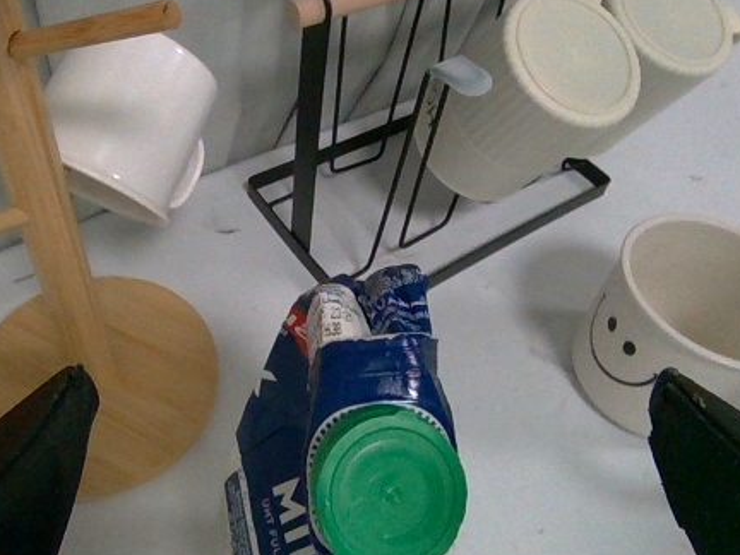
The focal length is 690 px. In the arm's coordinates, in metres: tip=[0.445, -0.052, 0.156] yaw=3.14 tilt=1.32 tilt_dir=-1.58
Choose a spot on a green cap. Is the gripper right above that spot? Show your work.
Green cap: pixel (386, 494)
Where the gripper would land: (333, 487)
Offset right in the picture ≈ 0.011 m
Offset up in the picture ≈ -0.001 m
Picture right, in the arm's axes = (cos(yaw), sin(yaw)) = (cos(3.14), sin(3.14)) = (-1.000, 0.002)
Picture up, in the arm's axes = (-sin(yaw), cos(yaw)) = (-0.002, -1.000)
Move = offset right × picture right + offset up × picture up = 0.011 × (-1.000, 0.002) + (-0.001) × (-0.002, -1.000) = (-0.011, 0.001) m
Target = tip + move = (0.445, -0.052) + (-0.011, 0.001) = (0.434, -0.051) m
Distance to move = √((-0.011)² + 0.001²) = 0.011 m
Lined up (within 0.02 m)? 0.011 < 0.02, so yes
